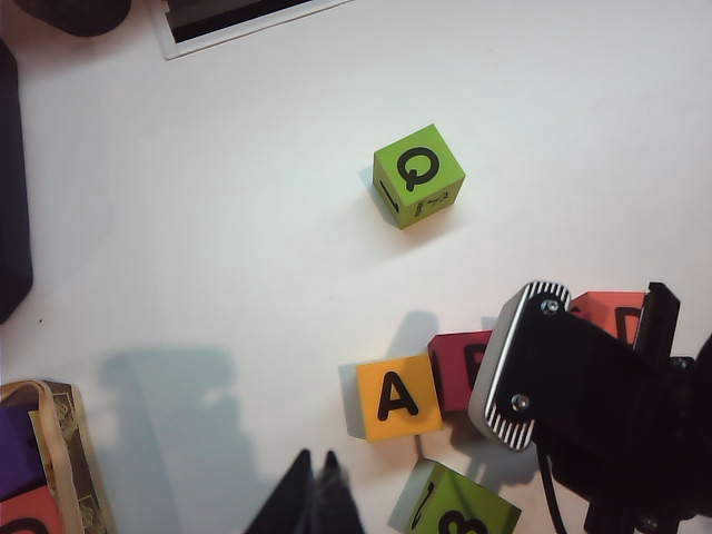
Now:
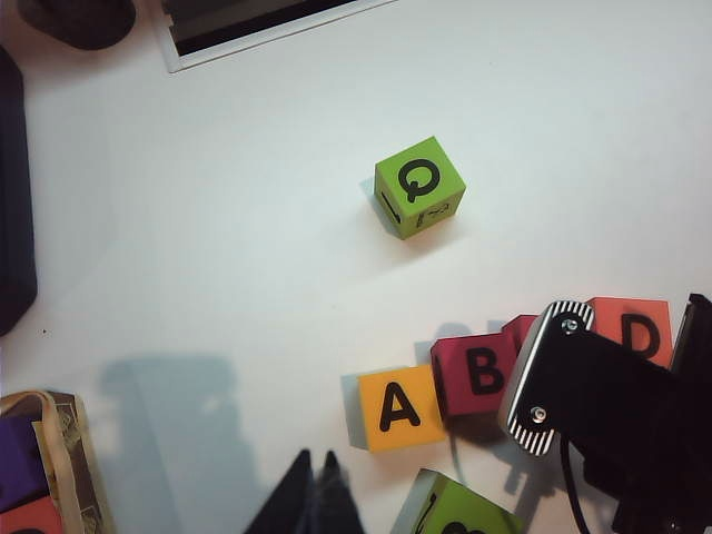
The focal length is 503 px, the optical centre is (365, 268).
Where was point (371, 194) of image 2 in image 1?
[369, 183]
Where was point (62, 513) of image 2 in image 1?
[60, 503]
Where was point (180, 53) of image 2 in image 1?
[177, 40]
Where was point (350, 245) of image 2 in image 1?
[349, 235]
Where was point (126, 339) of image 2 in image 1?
[123, 329]
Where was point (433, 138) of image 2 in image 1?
[432, 126]
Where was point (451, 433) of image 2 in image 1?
[449, 424]
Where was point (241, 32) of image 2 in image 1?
[240, 18]
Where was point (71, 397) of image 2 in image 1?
[68, 387]
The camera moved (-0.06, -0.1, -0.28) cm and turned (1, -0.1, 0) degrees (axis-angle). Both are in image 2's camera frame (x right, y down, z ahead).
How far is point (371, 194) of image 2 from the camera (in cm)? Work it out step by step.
In image 1: (369, 183)
Lens distortion: small
With the camera's turn undone = (369, 183) rotated by (-1, 0.1, 0) degrees = (370, 192)
Disparity in y = 192 - 194 = -2 px, too small to triangulate
Depth: about 43.1 cm
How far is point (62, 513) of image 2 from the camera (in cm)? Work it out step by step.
In image 1: (60, 503)
Lens distortion: small
With the camera's turn undone = (60, 503) rotated by (-1, 0.1, 0) degrees = (59, 514)
Disparity in x = 59 - 62 = -3 px, too small to triangulate
Depth: about 32.0 cm
